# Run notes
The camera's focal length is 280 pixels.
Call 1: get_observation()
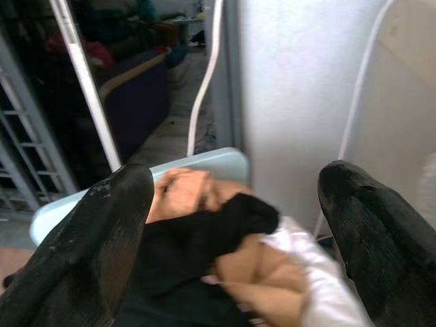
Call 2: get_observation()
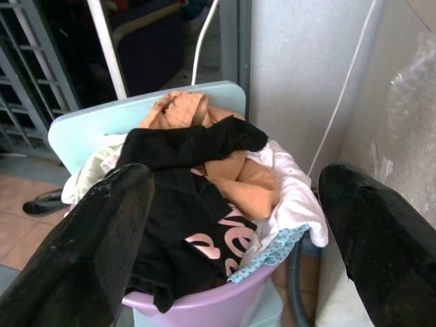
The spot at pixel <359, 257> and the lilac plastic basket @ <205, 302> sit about 10 in from each other.
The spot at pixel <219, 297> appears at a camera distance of 12 in.
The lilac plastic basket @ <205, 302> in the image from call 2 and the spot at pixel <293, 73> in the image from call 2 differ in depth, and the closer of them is the lilac plastic basket @ <205, 302> in the image from call 2.
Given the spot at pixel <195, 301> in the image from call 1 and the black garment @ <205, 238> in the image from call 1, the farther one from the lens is the black garment @ <205, 238> in the image from call 1.
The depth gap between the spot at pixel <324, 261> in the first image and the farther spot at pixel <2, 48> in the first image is 20 in.
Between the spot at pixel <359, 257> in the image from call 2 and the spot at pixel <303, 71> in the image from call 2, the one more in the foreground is the spot at pixel <359, 257> in the image from call 2.
